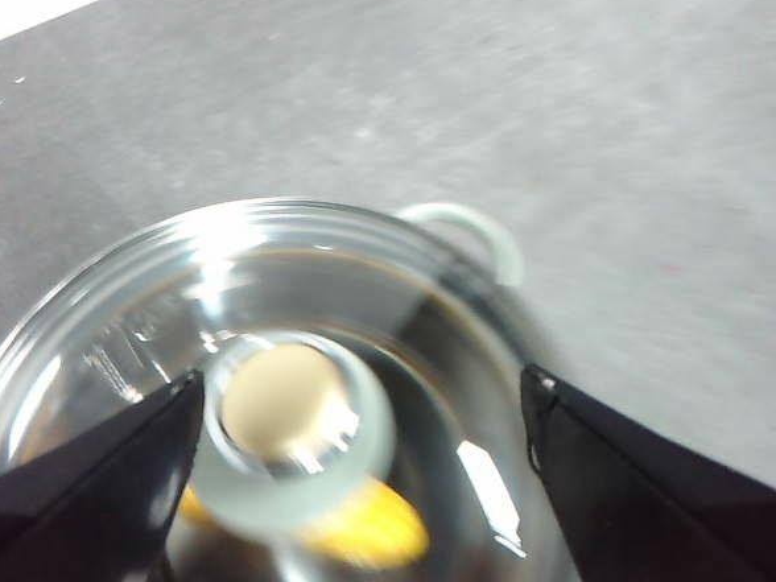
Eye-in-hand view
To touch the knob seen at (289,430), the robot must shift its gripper 0.023 m to the left, 0.042 m down and 0.042 m forward.
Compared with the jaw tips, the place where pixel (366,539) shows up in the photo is lower.
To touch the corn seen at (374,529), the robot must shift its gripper 0.005 m to the right, 0.137 m down and 0.100 m forward.
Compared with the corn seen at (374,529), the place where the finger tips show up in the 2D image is higher.
